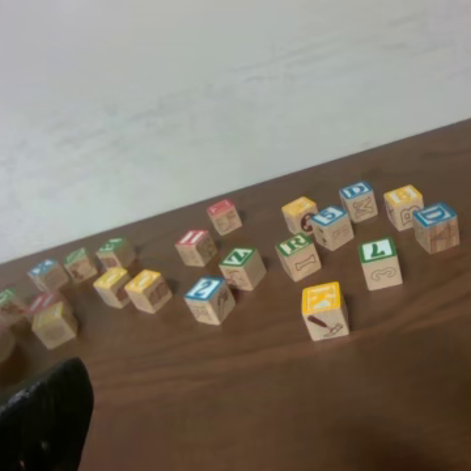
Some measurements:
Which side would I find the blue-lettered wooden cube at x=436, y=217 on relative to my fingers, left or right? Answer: right
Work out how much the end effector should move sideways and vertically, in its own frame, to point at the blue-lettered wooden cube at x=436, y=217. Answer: right 12.2 centimetres and down 7.0 centimetres
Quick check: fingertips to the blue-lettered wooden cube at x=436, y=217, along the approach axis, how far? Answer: 27.3 centimetres
